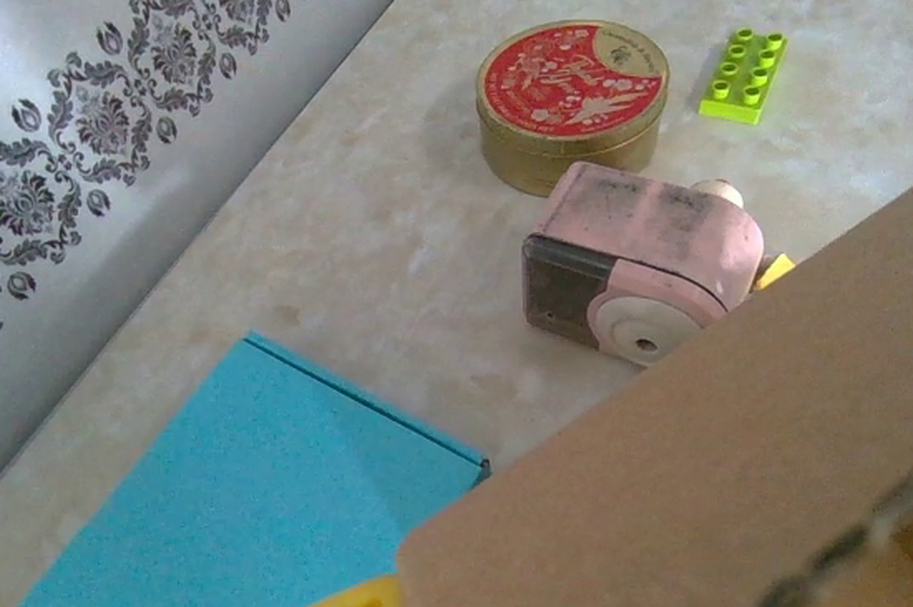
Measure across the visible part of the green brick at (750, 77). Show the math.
True span: about 3.1 cm
Edges: (717, 65), (772, 85)
Span in pixels = sqrt((772 - 717)^2 + (85 - 65)^2) = 59 px
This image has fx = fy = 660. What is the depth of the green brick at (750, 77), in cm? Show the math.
Depth = focal length * true span / span in pixels = 660 * 3.1 / 59 = 34.7 cm
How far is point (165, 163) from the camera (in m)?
0.38
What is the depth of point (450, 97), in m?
0.41
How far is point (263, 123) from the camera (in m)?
0.43
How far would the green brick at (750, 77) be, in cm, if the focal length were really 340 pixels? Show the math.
Depth = focal length * true span / span in pixels = 340 * 3.1 / 59 = 17.9 cm
